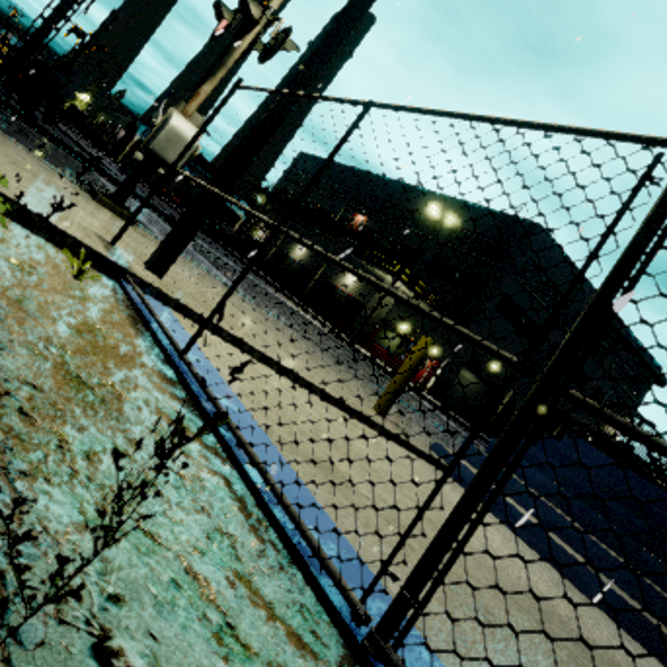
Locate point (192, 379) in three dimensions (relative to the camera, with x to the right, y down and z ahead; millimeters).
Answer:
(-837, 238, 3870)

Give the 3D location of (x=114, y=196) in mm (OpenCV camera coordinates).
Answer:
(-3286, -2133, 9368)

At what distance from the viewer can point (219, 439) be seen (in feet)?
10.7

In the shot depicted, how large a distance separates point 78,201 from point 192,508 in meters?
6.25

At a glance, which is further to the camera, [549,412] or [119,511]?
[549,412]

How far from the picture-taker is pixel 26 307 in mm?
3166

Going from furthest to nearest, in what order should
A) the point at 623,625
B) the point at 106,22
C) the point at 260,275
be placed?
the point at 260,275 → the point at 106,22 → the point at 623,625

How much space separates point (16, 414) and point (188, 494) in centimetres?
68

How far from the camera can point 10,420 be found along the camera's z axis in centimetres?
206

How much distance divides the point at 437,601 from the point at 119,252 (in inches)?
168

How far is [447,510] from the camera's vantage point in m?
5.80

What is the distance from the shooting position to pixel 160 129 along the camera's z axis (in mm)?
8826

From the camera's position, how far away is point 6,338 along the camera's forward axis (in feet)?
8.55

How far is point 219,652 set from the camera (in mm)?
1730

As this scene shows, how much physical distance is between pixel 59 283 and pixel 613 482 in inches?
307

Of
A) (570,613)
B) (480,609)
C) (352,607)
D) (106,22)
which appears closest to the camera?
(352,607)

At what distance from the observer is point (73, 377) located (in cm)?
274

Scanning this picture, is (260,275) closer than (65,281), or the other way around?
(65,281)

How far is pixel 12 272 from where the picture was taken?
3.56 metres

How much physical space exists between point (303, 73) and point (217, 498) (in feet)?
15.5

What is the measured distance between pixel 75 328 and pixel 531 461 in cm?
752

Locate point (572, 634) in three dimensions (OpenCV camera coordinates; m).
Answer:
(1.64, 2.00, 4.53)

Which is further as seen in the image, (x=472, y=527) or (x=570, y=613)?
(x=570, y=613)
